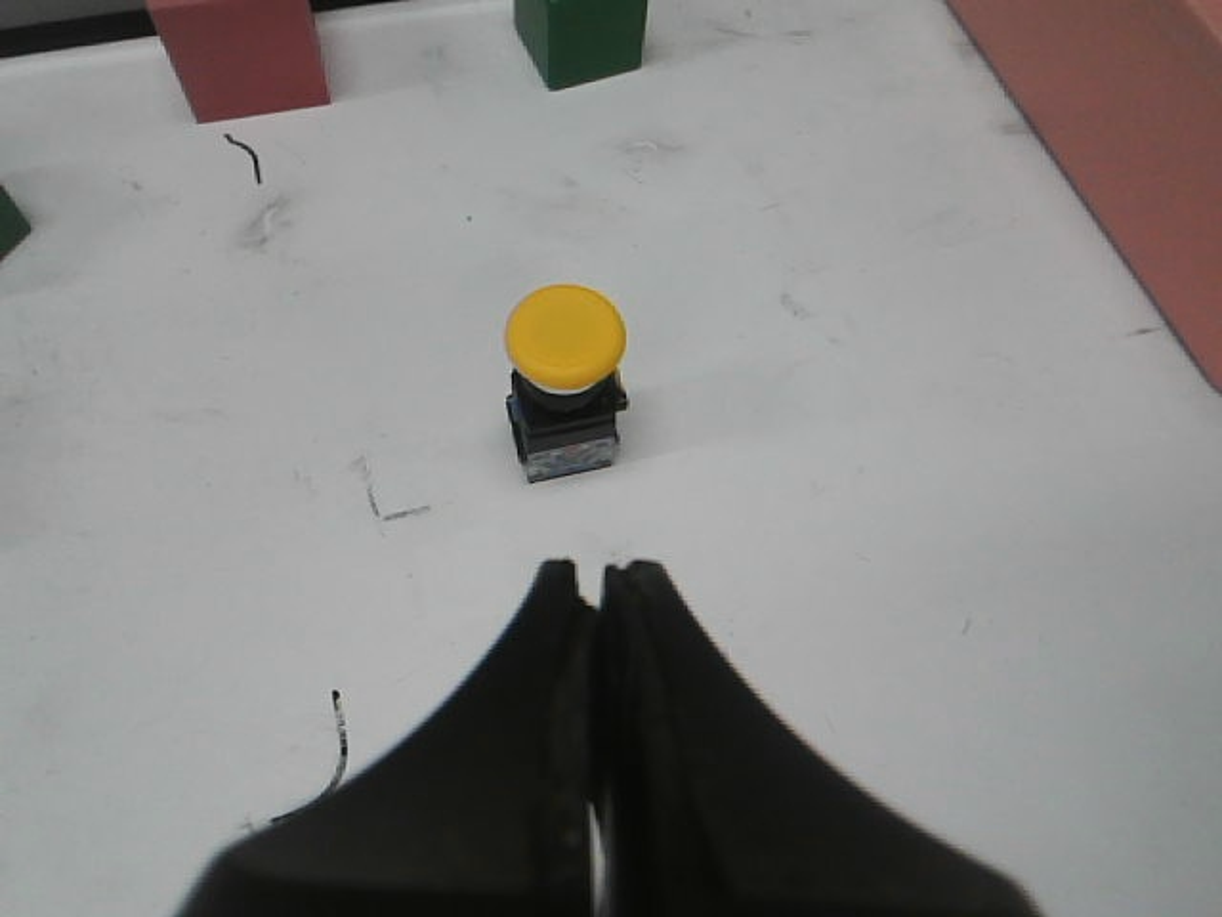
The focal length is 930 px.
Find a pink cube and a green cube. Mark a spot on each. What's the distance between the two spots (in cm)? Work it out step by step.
Pink cube: pixel (243, 56), depth ≈ 40.2 cm
Green cube: pixel (579, 39), depth ≈ 42.9 cm
Offset in the image plane ≈ 14.3 cm
Depth offset = 42.9 - 40.2 = 2.7 cm
Straight-line distance = sqrt(offset in the image plane^2 + depth offset^2) = sqrt(14.3^2 + 2.7^2) = 14.6 cm
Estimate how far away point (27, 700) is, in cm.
30.0
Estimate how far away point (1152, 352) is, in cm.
39.0
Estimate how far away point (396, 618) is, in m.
0.320
